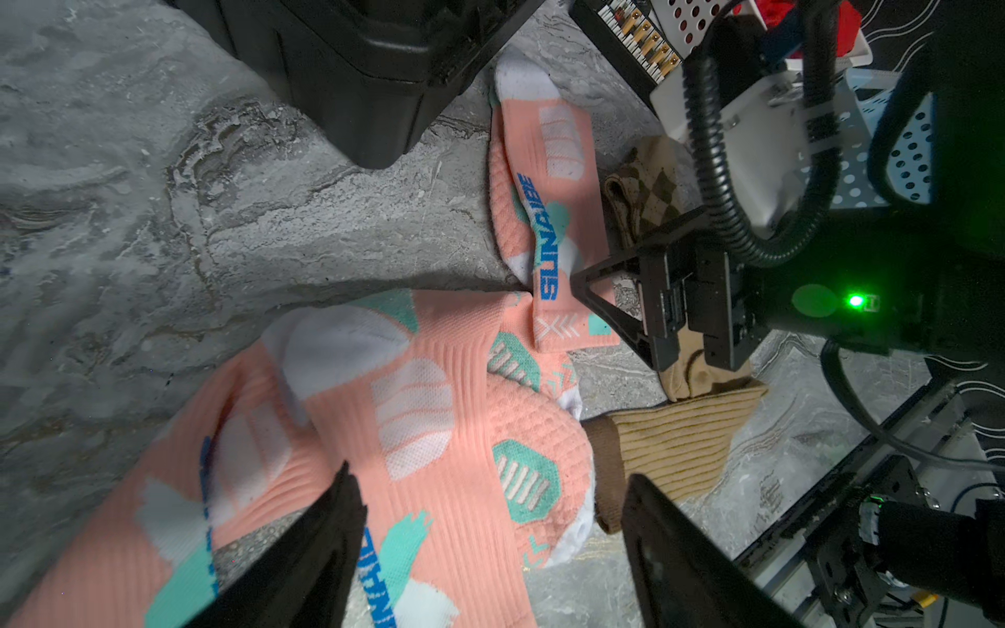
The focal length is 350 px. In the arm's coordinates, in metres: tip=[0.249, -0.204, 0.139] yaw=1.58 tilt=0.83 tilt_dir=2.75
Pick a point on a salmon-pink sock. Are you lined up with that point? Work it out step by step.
Salmon-pink sock: at (413, 413)
Spot straight below the gripper: (419, 450)
Error right in the picture ≈ -0.005 m
Error up in the picture ≈ 0.018 m
Picture right, in the arm's axes = (cos(yaw), sin(yaw)) = (cos(1.58), sin(1.58)) = (-0.009, 1.000)
Picture up, in the arm's axes = (-sin(yaw), cos(yaw)) = (-1.000, -0.009)
Move = error right · picture right + error up · picture up = -0.005 · (-0.009, 1.000) + 0.018 · (-1.000, -0.009) = (-0.018, -0.005) m
Target = tip + move = (0.249, -0.204) + (-0.018, -0.005) = (0.231, -0.209) m
Length of the move = √((-0.018)² + (-0.005)²) = 0.019 m
Lined up (within 0.02 m)? 0.019 < 0.02, so yes
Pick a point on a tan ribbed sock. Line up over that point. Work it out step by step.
Tan ribbed sock: at (679, 435)
Spot straight below the gripper: (419, 450)
Error right in the picture ≈ 0.204 m
Error up in the picture ≈ -0.001 m
Picture right, in the arm's axes = (cos(yaw), sin(yaw)) = (cos(1.58), sin(1.58)) = (-0.009, 1.000)
Picture up, in the arm's axes = (-sin(yaw), cos(yaw)) = (-1.000, -0.009)
Move = error right · picture right + error up · picture up = 0.204 · (-0.009, 1.000) + (-0.001) · (-1.000, -0.009) = (-0.001, 0.204) m
Target = tip + move = (0.249, -0.204) + (-0.001, 0.204) = (0.248, 0.000) m
Length of the move = √((-0.001)² + 0.204²) = 0.204 m
Already lined up (within 0.02 m)? 0.204 ≥ 0.02, so no
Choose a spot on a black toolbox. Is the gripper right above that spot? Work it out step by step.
Black toolbox: at (353, 70)
Spot straight below the gripper: (419, 450)
Error right in the picture ≈ -0.049 m
Error up in the picture ≈ 0.144 m
Picture right, in the arm's axes = (cos(yaw), sin(yaw)) = (cos(1.58), sin(1.58)) = (-0.009, 1.000)
Picture up, in the arm's axes = (-sin(yaw), cos(yaw)) = (-1.000, -0.009)
Move = error right · picture right + error up · picture up = -0.049 · (-0.009, 1.000) + 0.144 · (-1.000, -0.009) = (-0.144, -0.050) m
Target = tip + move = (0.249, -0.204) + (-0.144, -0.050) = (0.105, -0.254) m
Length of the move = √((-0.144)² + (-0.050)²) = 0.152 m
Lined up (within 0.02 m)? 0.152 ≥ 0.02, so no
